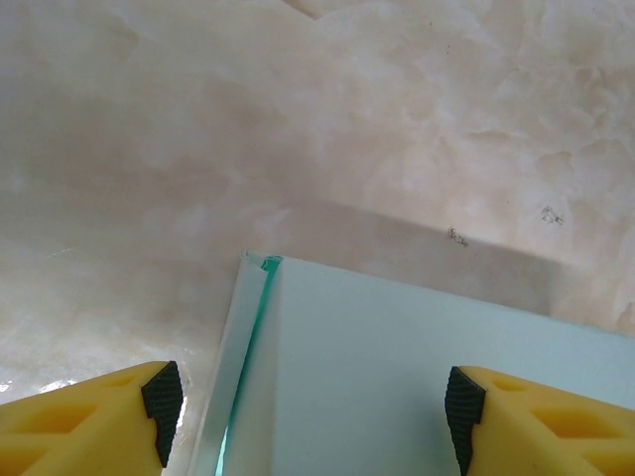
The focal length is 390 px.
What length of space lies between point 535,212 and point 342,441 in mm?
145

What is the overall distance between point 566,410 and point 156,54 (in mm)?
150

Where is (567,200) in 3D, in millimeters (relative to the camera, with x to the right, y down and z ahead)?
(123, -19, 185)

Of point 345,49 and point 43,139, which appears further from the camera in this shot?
point 345,49

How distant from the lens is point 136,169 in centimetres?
13.3

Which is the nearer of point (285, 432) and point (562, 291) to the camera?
point (285, 432)

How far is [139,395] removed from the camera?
2.93 inches

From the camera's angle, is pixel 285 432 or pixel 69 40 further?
pixel 69 40

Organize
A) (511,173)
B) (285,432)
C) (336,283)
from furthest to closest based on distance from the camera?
(511,173) > (336,283) > (285,432)

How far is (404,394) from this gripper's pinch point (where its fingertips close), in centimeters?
2.6

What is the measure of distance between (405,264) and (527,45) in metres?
0.114

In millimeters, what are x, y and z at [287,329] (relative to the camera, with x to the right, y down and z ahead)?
(-6, 23, 103)

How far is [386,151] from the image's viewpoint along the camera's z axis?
0.158 meters

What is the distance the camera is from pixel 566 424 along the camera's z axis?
0.071 metres

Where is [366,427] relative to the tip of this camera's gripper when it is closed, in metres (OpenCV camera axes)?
(0.013, 0.011, 0.001)

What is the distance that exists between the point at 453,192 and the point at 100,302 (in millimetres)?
144

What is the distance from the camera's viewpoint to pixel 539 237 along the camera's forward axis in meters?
0.182

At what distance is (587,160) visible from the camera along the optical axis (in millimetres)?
187

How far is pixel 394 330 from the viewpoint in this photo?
111 mm

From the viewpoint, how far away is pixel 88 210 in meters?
0.129

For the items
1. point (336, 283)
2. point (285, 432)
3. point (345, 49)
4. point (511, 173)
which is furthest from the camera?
point (511, 173)

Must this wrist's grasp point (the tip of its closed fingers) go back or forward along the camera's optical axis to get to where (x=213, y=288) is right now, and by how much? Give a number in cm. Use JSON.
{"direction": "forward", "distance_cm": 4.9}

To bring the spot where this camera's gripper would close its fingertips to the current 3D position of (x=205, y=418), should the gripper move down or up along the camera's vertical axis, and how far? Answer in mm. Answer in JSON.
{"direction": "down", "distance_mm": 32}

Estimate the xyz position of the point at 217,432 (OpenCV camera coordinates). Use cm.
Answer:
(-3.5, 7.2, 14.5)

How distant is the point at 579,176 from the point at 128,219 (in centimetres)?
20.1

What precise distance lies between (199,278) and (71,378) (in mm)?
54

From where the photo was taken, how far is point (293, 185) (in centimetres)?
14.8
